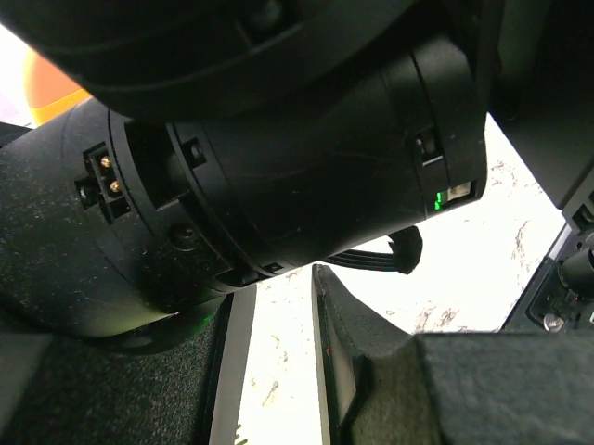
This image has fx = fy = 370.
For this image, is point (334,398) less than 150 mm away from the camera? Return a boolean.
True
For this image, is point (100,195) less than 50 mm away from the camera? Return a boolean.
False
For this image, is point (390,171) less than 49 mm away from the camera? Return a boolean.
False
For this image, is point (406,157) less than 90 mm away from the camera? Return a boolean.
True
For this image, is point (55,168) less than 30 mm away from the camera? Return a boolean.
False
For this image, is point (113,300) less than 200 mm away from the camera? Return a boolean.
True
